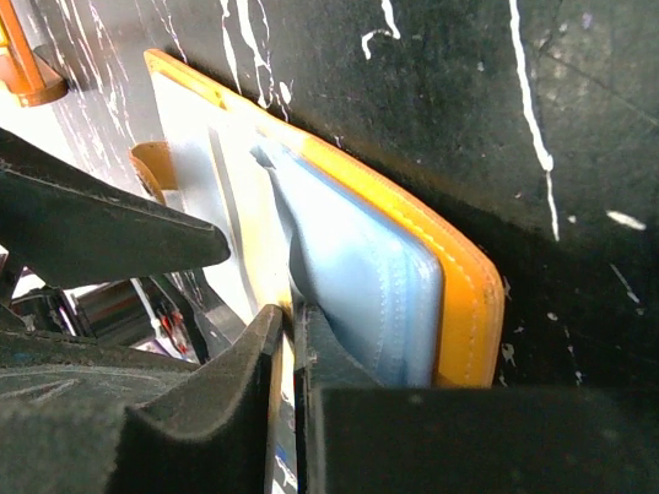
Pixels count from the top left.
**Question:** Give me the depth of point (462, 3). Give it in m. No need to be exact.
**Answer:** 0.07

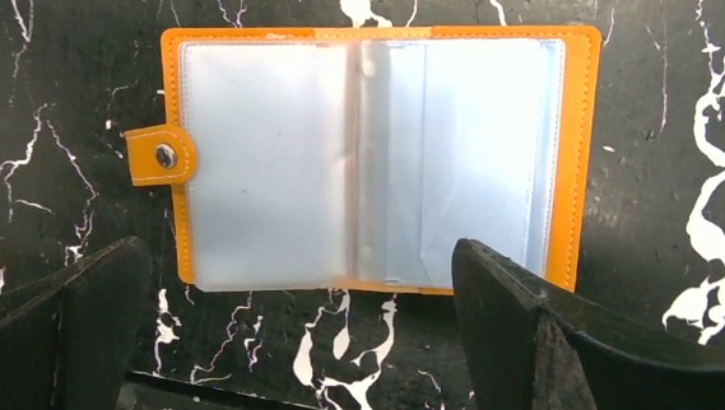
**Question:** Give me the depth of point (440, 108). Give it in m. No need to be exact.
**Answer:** 0.20

